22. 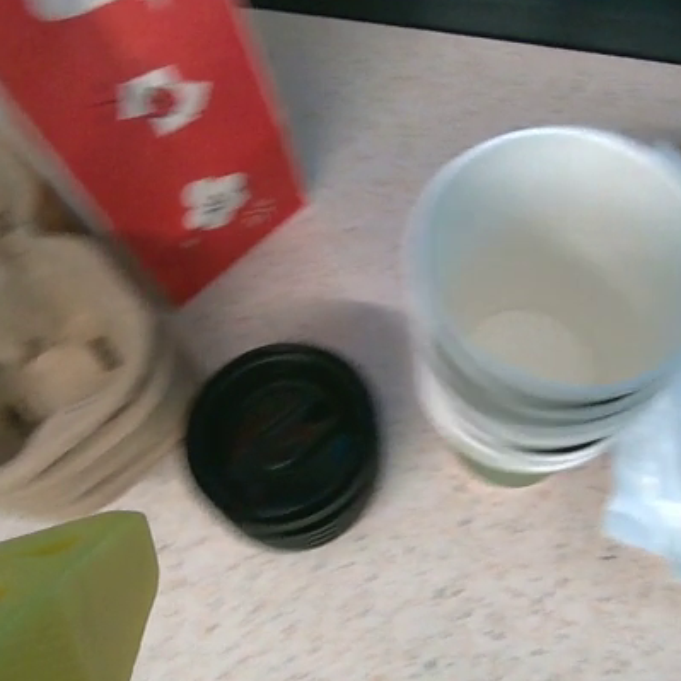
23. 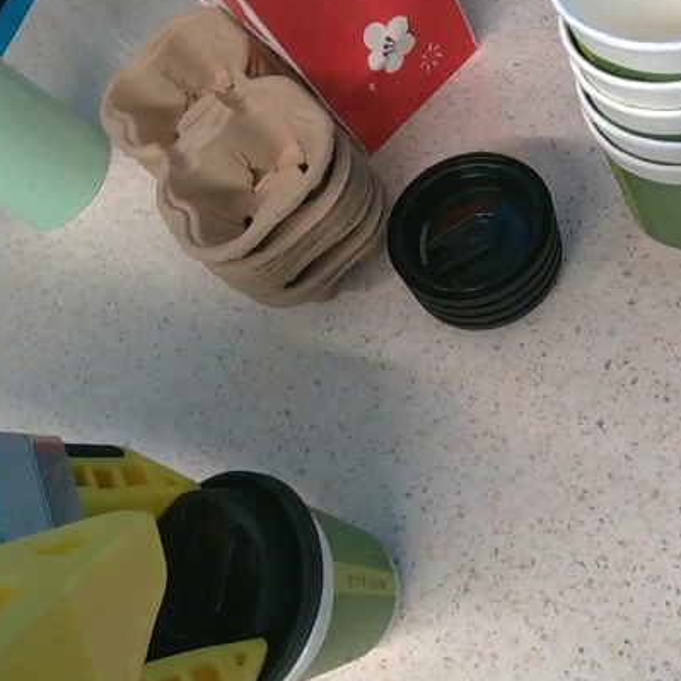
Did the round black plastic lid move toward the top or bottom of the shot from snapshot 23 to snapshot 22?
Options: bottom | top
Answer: bottom
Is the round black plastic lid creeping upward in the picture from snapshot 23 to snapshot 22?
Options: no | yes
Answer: no
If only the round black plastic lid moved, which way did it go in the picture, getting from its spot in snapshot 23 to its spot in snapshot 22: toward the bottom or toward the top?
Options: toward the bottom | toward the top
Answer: toward the bottom
